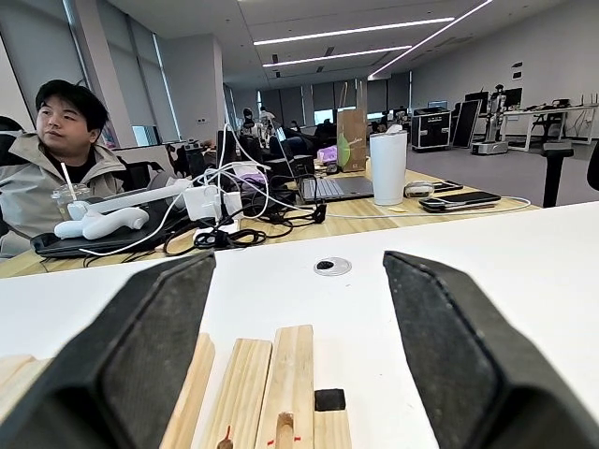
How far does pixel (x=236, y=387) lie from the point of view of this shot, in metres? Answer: about 0.217 metres
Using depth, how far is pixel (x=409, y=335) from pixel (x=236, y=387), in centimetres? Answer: about 17.7 centimetres
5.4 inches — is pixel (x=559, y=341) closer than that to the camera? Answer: no
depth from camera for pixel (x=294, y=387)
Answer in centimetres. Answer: about 21.1 centimetres
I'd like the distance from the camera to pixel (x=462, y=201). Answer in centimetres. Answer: about 61.3 centimetres
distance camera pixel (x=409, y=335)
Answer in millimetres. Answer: about 83 millimetres
